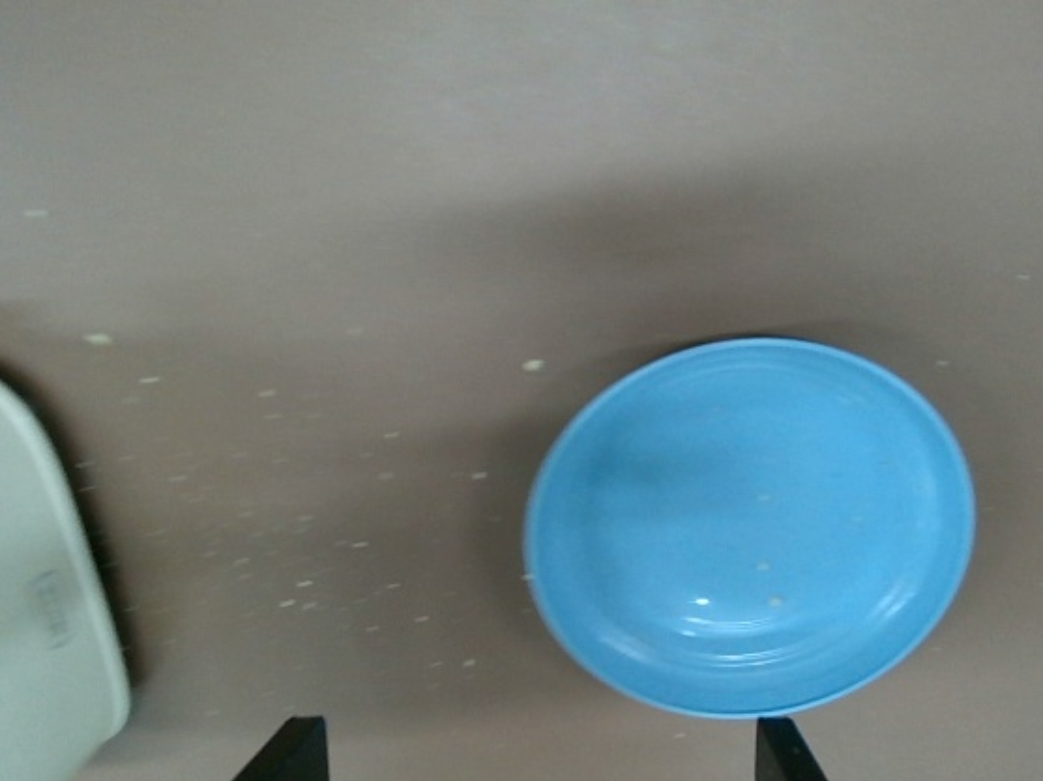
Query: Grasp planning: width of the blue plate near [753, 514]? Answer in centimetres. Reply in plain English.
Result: The breadth of the blue plate near [753, 514] is about 20.2 cm.
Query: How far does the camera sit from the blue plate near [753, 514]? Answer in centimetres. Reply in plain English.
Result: The z-distance from the camera to the blue plate near [753, 514] is 34.8 cm.
